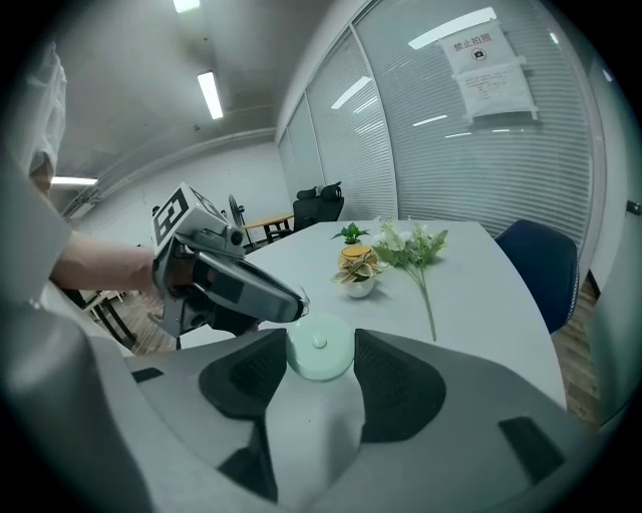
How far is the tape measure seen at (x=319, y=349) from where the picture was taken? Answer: Estimated at 9.7 centimetres.
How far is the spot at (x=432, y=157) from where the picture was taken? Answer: Estimated at 63.8 centimetres.
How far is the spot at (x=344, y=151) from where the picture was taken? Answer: Estimated at 131.3 centimetres.
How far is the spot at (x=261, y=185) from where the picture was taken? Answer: Estimated at 364.2 centimetres.
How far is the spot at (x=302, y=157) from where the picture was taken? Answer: Estimated at 228.3 centimetres.
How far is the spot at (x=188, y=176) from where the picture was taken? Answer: Estimated at 289.6 centimetres.
